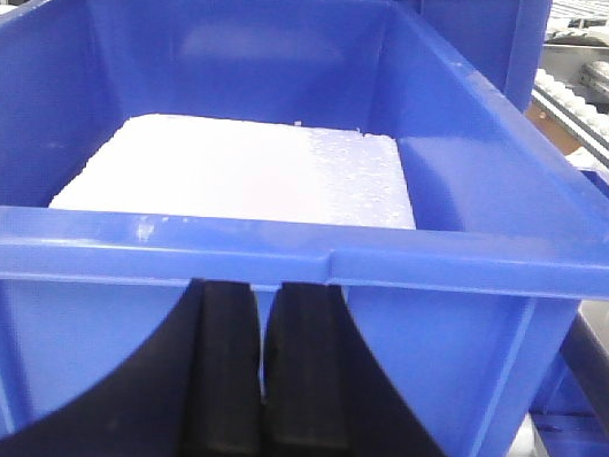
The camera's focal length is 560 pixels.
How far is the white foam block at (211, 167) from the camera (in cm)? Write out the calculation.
Physical size ≈ 24.5 cm
Endpoints: (90, 160), (403, 178)
Size in pixels = √((403 - 90)² + (178 - 160)²) = 314 px
Distance = focal length · physical size / size in pixels = 560 · 24.5 / 314 = 43.7 cm
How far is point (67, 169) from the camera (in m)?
0.538
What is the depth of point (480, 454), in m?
0.260
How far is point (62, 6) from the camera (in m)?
0.540
